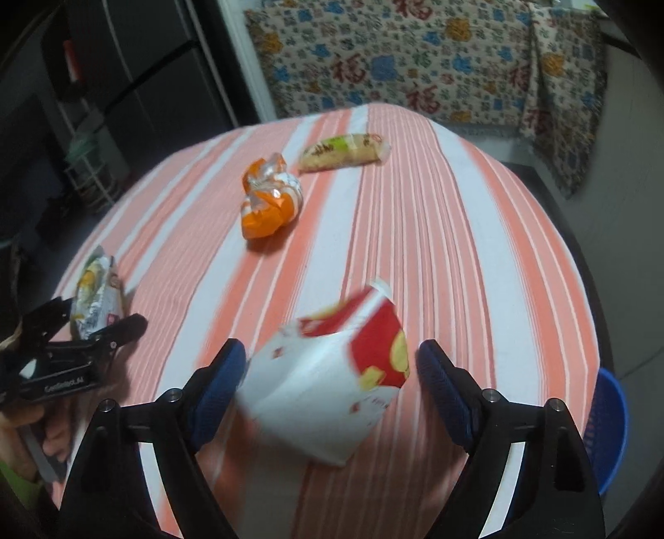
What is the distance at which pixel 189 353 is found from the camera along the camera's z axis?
0.14 m

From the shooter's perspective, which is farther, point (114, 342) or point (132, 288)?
point (132, 288)

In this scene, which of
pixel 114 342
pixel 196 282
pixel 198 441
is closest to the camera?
pixel 198 441

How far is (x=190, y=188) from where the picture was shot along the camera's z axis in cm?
29.9

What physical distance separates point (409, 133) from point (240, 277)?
242mm

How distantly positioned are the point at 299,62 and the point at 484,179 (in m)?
0.84

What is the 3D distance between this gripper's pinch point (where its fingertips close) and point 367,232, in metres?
0.09

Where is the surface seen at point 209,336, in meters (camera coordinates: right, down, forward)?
(-0.078, 0.040, 0.150)

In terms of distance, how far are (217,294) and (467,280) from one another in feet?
0.54

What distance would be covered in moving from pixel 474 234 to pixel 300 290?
0.398ft

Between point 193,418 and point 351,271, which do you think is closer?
point 193,418

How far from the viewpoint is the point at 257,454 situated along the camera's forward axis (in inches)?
3.94

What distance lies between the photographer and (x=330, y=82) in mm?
708

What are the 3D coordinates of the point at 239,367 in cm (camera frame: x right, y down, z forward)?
(-4.2, 4.4, 10.8)

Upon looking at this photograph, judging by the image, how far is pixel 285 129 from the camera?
34.5cm

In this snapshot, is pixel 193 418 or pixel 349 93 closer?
pixel 193 418

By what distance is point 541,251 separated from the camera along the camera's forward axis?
0.13 m

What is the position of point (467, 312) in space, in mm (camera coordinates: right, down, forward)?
(74, 21, 123)

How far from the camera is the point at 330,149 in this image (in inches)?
9.02

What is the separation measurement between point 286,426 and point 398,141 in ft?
0.91

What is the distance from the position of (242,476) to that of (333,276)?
0.424 ft

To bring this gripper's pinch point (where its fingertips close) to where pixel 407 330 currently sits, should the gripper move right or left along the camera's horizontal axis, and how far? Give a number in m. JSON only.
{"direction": "right", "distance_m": 0.039}

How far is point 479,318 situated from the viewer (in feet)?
0.39

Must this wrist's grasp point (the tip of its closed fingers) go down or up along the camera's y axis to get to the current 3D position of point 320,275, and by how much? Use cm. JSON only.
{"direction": "up", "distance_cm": 3.6}

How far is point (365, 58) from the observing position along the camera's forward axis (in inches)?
23.94

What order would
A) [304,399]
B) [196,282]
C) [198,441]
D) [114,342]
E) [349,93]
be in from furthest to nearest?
[349,93] → [196,282] → [114,342] → [304,399] → [198,441]

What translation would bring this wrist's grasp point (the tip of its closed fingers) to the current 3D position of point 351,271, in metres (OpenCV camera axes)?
(0.012, -0.038, 0.031)
